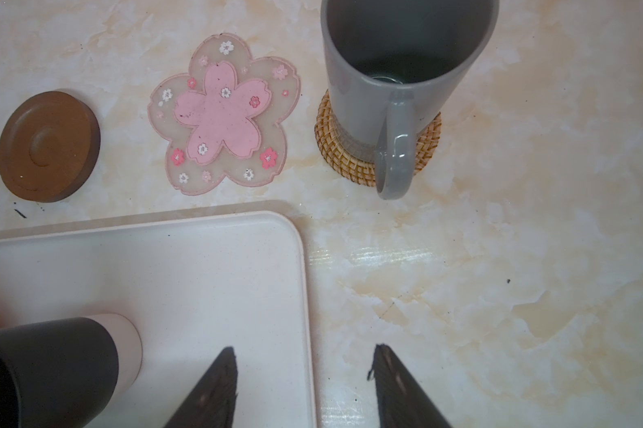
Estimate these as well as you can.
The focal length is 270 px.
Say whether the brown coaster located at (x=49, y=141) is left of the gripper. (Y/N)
Y
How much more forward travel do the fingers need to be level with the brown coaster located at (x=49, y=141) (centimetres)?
The fingertips would draw level with the brown coaster located at (x=49, y=141) after a forward move of 22.2cm.
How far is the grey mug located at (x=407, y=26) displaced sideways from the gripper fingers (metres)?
Measured left/right from the fingertips, the grey mug located at (x=407, y=26) sits 0.070m to the right.
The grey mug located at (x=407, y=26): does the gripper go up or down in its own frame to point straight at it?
For pointing at the grey mug located at (x=407, y=26), the required vertical shift in gripper coordinates is up.
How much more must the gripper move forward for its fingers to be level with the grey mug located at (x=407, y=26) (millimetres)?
In the gripper's forward direction, the gap from the tips to the grey mug located at (x=407, y=26) measures 147mm.
